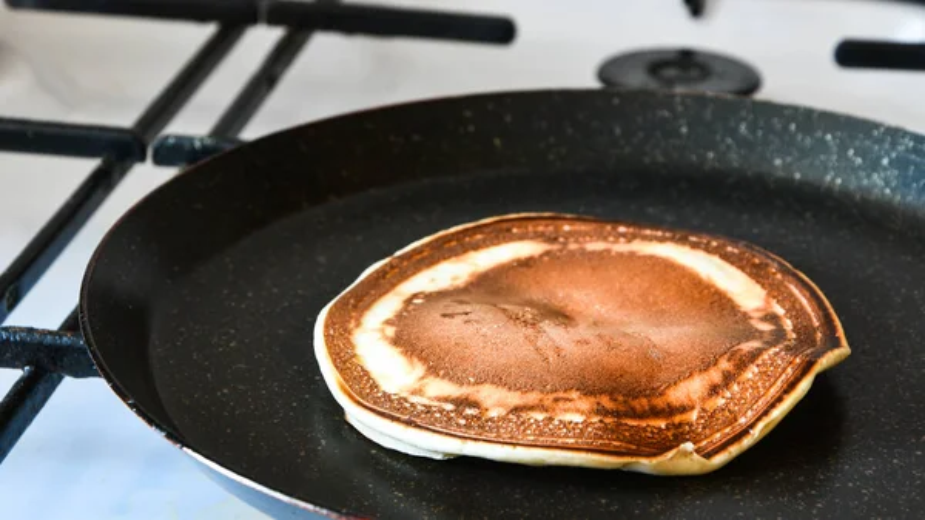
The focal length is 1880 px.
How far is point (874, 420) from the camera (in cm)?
43.9
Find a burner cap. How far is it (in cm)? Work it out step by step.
Position in the image: (680, 71)
Endpoints: (600, 68), (760, 77)
Size in pixels = √((760 − 600)² + (77 − 68)²) = 160 px
True size ≈ 5.5 cm
Distance = focal length × true size ÷ size in pixels = 1880 × 5.5 ÷ 160 = 64.6 cm
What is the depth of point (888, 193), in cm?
52.9
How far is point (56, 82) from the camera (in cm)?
69.1
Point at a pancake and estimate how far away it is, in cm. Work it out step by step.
Position in the image: (574, 343)
Endpoints: (315, 347), (847, 347)
Size in pixels = 847 − 315 = 532 px
True size ≈ 12.4 cm
Distance = focal length × true size ÷ size in pixels = 1880 × 12.4 ÷ 532 = 43.8 cm
